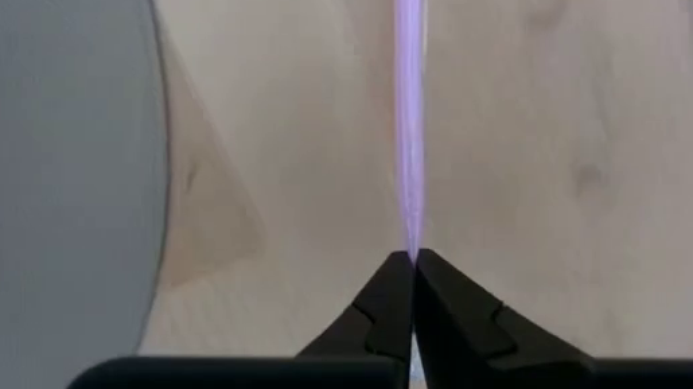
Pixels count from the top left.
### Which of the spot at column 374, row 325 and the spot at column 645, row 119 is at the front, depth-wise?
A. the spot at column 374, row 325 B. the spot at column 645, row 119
A.

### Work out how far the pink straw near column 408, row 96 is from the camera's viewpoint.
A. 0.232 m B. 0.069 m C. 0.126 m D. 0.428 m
C.

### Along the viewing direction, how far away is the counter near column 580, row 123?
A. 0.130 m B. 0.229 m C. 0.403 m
A.

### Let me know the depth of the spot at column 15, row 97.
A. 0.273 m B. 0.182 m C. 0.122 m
C.

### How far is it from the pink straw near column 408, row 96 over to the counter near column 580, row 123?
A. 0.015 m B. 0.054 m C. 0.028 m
B.

